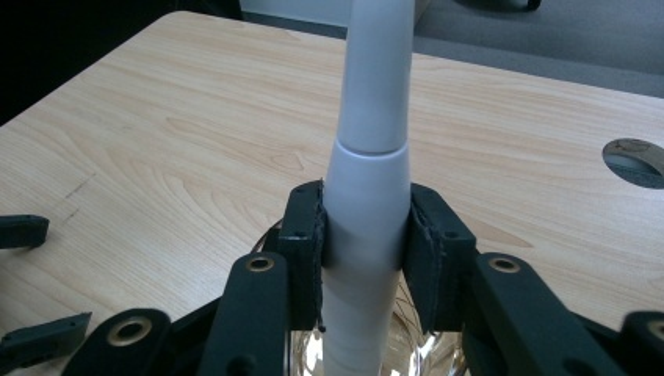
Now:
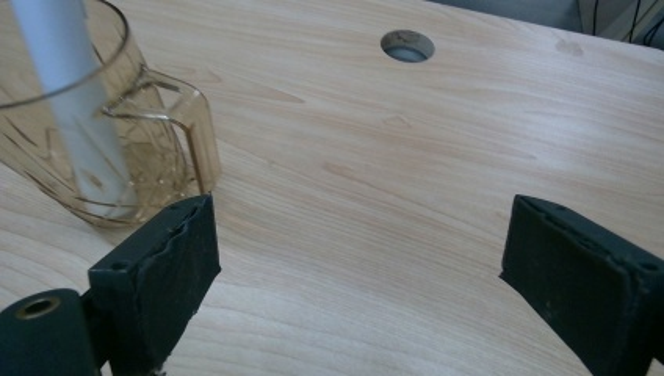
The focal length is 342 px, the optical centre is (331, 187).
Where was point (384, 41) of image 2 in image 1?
[603, 153]
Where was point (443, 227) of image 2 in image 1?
out of view
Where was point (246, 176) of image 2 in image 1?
hidden
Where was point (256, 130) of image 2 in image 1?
hidden
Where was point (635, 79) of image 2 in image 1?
out of view
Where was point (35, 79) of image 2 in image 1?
hidden
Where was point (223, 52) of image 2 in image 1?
[416, 170]
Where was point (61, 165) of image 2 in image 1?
out of view
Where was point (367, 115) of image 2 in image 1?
[622, 270]
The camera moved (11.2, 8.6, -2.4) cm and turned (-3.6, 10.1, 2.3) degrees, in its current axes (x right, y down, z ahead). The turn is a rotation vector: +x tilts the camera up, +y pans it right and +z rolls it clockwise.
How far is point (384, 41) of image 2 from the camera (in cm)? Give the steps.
Match in image 1: (603, 153)
Lens distortion: small
Corrected for the turn = (603, 153) rotated by (3.6, -10.1, -2.3) degrees = (516, 127)
Shift in x = 516 - 384 = 132 px
Pixels from centre = 516 - 331 = 185 px
Depth = (focal length · move right - pixels from centre · move ahead) / shift = (342 · 11.2 - 185 · (-2.4)) / 132 = (3830.4 - (-444)) / 132 = 4274.4 / 132 = 32.4 cm
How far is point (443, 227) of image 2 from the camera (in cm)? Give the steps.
Match in image 1: out of view, so can't triangulate
Estimated depth ≈ 21.1 cm
